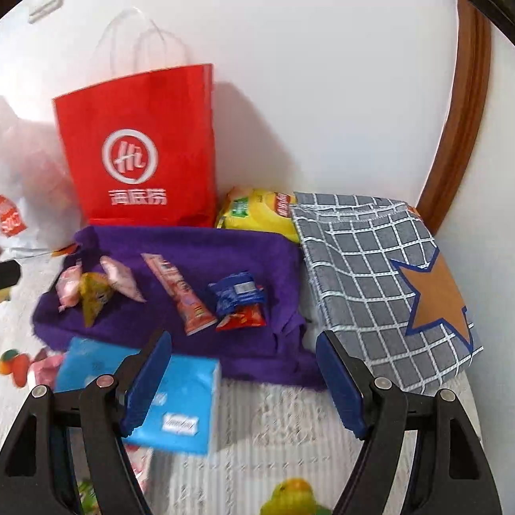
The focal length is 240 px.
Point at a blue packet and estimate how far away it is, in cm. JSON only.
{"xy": [237, 290], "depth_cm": 27.5}
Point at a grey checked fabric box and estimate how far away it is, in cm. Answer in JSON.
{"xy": [351, 237], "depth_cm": 36.3}
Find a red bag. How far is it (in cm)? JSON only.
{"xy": [138, 136], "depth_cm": 26.2}
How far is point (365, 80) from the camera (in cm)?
28.0
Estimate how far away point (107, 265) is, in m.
0.292
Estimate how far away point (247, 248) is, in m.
0.364
